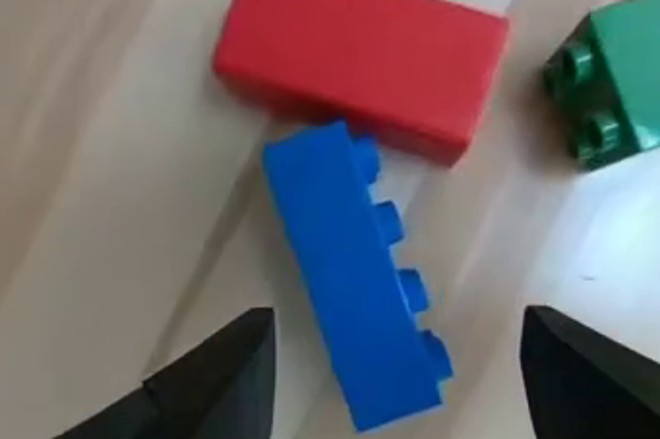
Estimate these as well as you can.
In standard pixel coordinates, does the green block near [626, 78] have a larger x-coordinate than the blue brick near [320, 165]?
yes
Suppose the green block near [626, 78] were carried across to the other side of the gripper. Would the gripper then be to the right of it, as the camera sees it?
yes
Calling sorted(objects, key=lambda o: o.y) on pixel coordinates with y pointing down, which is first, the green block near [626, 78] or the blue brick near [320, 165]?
the green block
